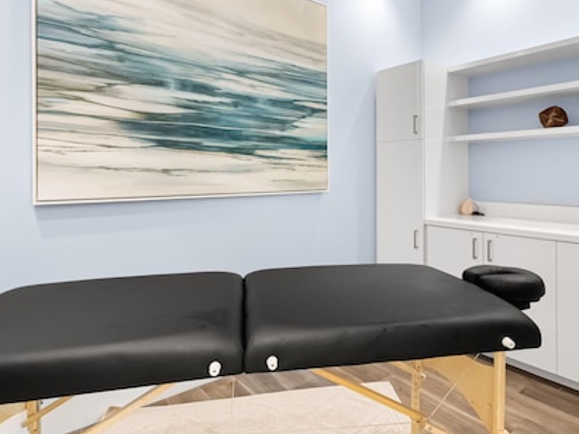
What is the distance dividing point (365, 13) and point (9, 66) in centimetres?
233

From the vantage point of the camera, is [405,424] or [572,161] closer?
[405,424]

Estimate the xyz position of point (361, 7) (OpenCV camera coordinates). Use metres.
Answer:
(0.56, -1.64, 2.77)

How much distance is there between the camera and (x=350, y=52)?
2.74m

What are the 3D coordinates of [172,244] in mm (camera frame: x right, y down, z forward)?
(-609, 130, 2128)

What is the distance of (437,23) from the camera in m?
3.05

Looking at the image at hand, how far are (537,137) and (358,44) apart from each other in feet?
4.72

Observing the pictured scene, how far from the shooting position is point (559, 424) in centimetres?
176

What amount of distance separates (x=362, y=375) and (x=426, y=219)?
42.7 inches

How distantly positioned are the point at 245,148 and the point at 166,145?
451mm

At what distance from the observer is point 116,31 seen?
183 cm

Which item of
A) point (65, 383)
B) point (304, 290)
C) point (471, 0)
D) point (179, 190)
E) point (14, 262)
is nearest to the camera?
point (65, 383)

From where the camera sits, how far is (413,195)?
8.72 ft

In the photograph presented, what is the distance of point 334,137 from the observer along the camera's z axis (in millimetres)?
2706

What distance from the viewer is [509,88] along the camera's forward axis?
257cm

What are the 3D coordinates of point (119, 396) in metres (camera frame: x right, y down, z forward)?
(-0.83, 0.88, 2.11)

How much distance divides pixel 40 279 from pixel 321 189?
1.61m

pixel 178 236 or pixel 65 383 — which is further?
pixel 178 236

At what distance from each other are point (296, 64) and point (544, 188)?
1872 millimetres

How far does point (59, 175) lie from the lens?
69.9 inches

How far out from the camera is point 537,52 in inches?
84.8

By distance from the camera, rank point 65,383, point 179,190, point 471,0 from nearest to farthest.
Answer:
1. point 65,383
2. point 179,190
3. point 471,0

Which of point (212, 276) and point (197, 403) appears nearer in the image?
point (212, 276)
